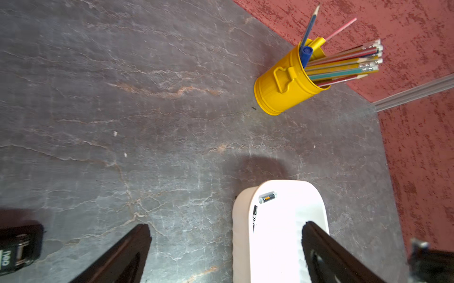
How far must you still advance to be level with the yellow pencil cup seen at <283, 90>?
Answer:
Approximately 0.230 m.
Tell me the horizontal and vertical moves to align the end effector with the yellow pencil cup seen at <283, 90>.
Answer:
Roughly 0.103 m to the right and 0.034 m up.
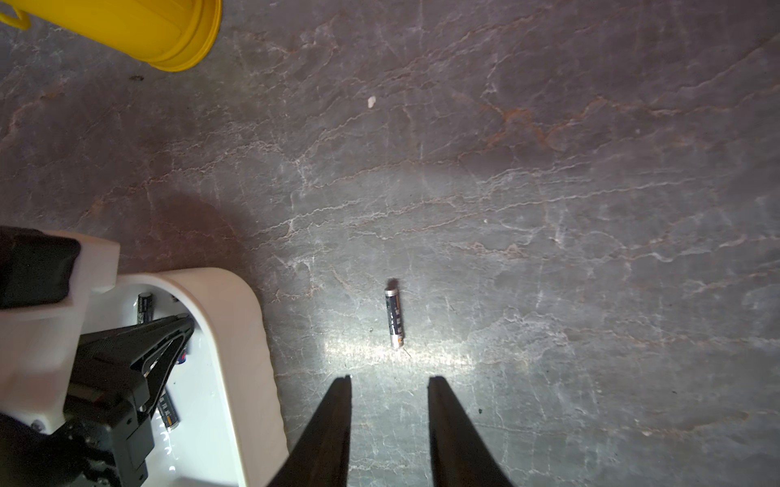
How far must you still advance to be level with the loose battery seen at <393, 319>?
Answer:
Approximately 0.095 m.
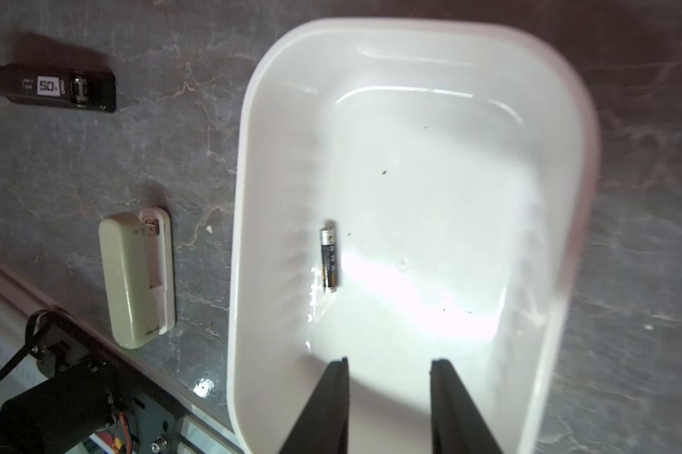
How far must you still advance to be level with the black bar seen at <47, 86>?
Answer:
Approximately 0.203 m.
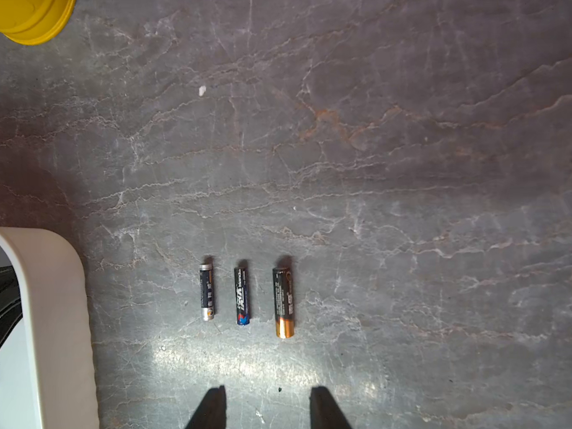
How far must you still advance to be level with the yellow pencil cup seen at <19, 15>?
Answer:
Approximately 0.199 m.
